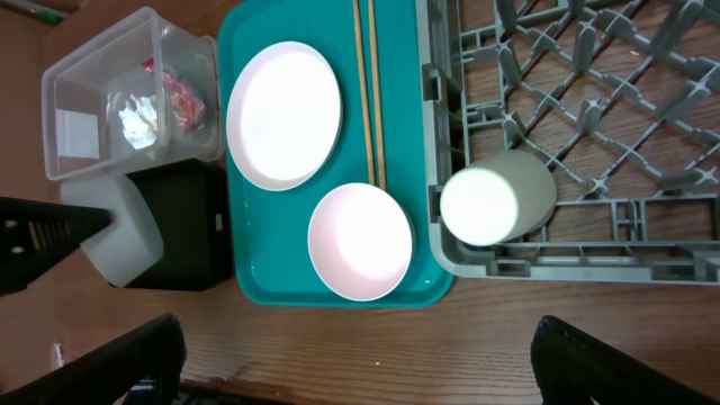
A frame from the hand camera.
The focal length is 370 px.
Right now, the white cup at (488, 203) is 18.4 centimeters from the gripper tips.
